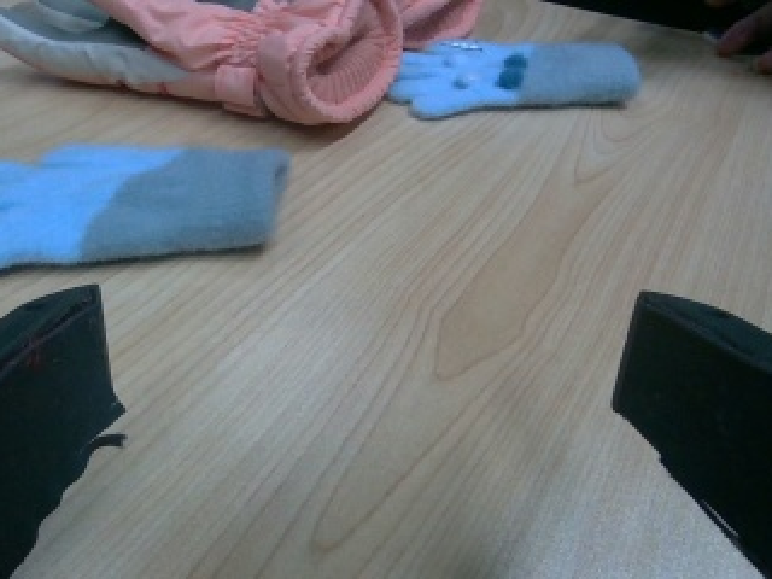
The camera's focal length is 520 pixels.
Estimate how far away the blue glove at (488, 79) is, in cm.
26.0
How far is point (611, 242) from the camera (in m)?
0.193
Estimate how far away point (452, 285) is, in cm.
17.6
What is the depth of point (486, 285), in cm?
17.6
